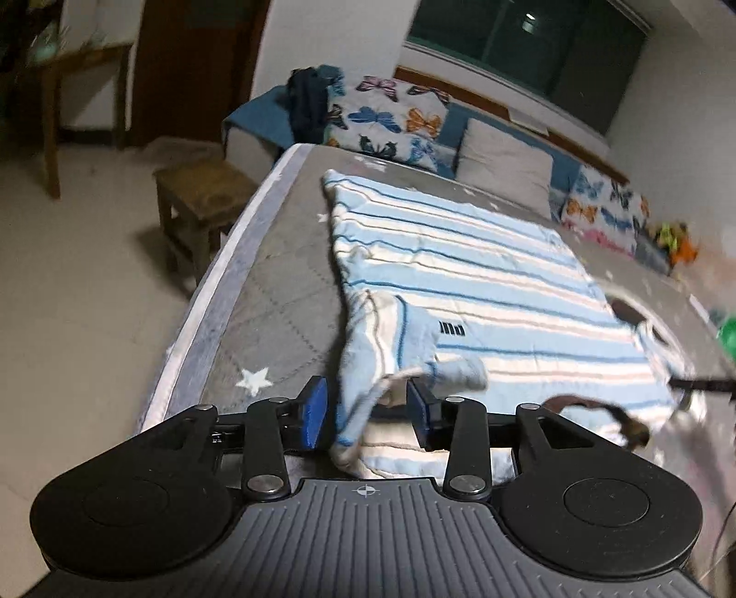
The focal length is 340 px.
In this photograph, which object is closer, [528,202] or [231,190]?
[231,190]

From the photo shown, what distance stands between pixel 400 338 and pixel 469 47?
2746 millimetres

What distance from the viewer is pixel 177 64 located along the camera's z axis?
1.616m

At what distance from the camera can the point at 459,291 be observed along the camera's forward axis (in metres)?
0.305

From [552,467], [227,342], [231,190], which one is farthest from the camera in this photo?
[231,190]

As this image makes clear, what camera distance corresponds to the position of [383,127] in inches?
59.70

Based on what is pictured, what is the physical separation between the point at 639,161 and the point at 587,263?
256.7cm

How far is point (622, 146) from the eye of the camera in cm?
217.7

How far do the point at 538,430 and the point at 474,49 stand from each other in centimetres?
286.4

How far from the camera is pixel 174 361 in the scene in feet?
0.651

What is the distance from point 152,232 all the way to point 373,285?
1.361 meters

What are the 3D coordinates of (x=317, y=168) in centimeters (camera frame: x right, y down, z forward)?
(-7.3, -19.9, 47.6)

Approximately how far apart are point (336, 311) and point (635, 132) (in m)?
3.244

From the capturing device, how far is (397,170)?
1.821ft

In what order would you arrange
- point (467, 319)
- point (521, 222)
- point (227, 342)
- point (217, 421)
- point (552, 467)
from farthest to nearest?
point (521, 222) > point (467, 319) > point (227, 342) > point (217, 421) > point (552, 467)

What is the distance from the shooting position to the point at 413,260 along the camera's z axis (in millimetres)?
320

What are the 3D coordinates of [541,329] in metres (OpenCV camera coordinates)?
(0.171, 0.025, 0.310)

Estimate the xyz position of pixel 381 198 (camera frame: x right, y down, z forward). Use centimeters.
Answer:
(1.6, -12.1, 38.4)

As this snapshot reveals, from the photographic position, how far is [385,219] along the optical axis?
35.8cm

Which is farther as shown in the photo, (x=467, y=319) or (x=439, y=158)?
(x=439, y=158)

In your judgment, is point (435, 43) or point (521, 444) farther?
point (435, 43)

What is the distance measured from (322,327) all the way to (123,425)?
80.7 centimetres

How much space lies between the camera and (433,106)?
5.064ft
